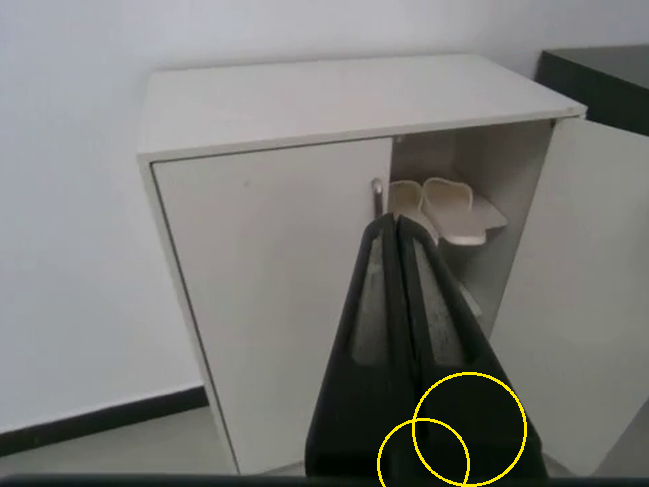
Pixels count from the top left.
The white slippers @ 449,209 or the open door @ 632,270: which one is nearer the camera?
The open door
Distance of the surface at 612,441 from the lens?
~70.8 cm
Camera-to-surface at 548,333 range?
~70.8 cm
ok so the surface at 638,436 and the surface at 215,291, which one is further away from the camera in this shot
The surface at 638,436
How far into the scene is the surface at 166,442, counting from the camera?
~103.2 cm
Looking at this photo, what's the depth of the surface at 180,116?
~49.2 cm
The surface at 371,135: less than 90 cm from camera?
Yes
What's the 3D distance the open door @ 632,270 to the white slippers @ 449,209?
~27.1 cm
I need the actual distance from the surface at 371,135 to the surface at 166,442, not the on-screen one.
~89.3 cm
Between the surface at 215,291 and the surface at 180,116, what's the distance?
~19.8 cm
